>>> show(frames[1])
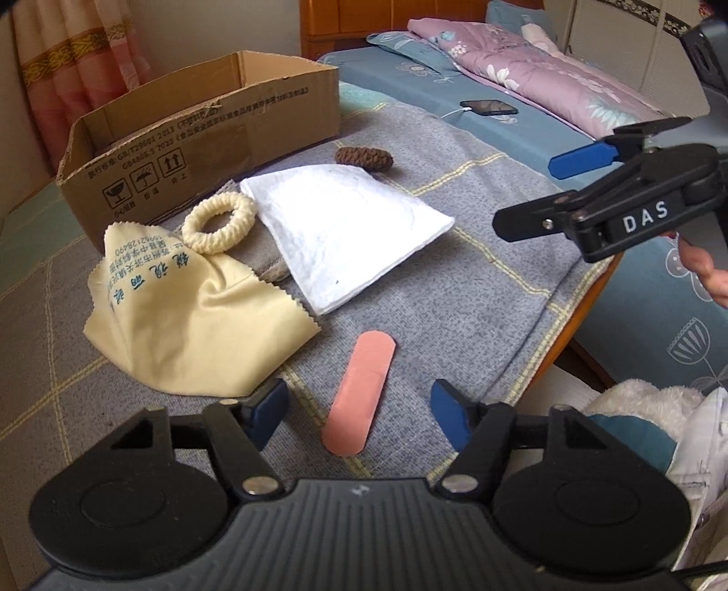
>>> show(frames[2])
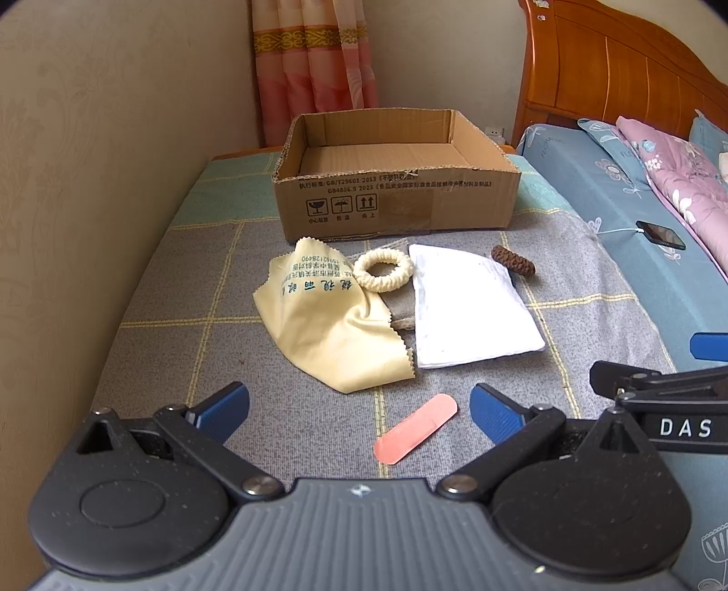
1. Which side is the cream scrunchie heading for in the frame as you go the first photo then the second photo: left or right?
right
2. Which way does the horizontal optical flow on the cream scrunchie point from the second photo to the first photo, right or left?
left
